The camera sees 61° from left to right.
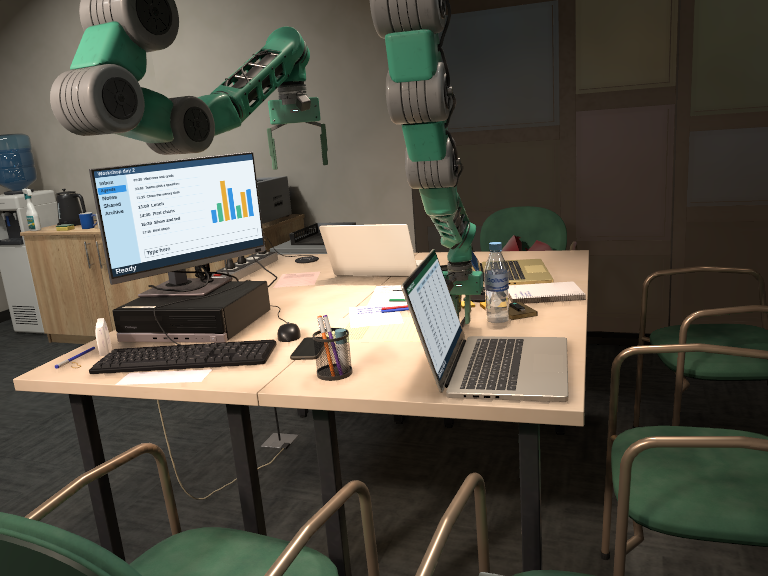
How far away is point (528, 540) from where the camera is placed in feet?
4.625

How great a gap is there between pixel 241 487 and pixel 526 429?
2.350 feet

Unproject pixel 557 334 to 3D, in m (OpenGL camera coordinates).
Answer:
(0.433, -0.116, -1.642)

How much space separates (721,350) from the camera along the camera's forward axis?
167.6 centimetres

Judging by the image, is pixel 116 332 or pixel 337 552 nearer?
pixel 337 552

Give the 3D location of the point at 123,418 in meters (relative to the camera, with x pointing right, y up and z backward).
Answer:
(-1.247, -0.625, -3.152)

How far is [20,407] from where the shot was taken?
11.103 feet

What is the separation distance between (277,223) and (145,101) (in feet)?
8.728

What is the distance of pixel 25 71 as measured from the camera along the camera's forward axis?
14.778 ft

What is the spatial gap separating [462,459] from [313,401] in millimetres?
1299

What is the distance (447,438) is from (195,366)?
1390mm

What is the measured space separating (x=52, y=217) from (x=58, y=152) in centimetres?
45.6

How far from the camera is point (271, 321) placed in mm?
1944

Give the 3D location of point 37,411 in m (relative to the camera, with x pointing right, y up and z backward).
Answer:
(-1.745, -0.622, -3.316)

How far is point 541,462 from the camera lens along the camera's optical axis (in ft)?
8.105

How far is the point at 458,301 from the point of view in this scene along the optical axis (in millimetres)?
1863

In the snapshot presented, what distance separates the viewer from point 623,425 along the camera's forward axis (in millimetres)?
2699

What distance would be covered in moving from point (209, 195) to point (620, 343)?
8.201 ft

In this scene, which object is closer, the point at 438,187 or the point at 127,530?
the point at 438,187

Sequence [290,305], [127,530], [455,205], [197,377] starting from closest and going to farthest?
1. [455,205]
2. [197,377]
3. [290,305]
4. [127,530]

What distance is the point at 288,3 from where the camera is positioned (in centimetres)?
372.1

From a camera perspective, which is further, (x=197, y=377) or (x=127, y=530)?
(x=127, y=530)

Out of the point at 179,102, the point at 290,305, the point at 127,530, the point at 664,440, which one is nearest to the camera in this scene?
the point at 179,102
